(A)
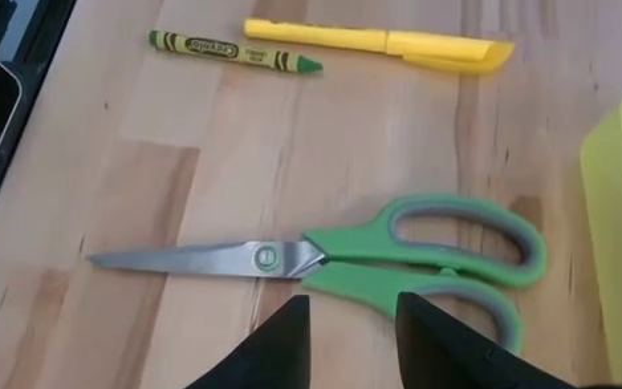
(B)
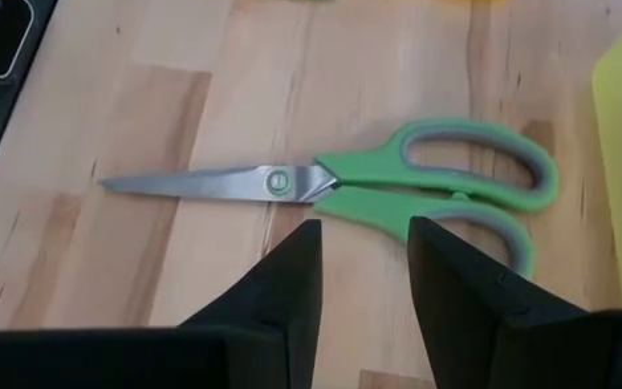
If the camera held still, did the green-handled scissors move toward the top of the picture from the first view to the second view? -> yes
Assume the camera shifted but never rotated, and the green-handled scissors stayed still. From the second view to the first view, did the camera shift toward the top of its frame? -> yes
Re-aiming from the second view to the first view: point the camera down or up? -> up
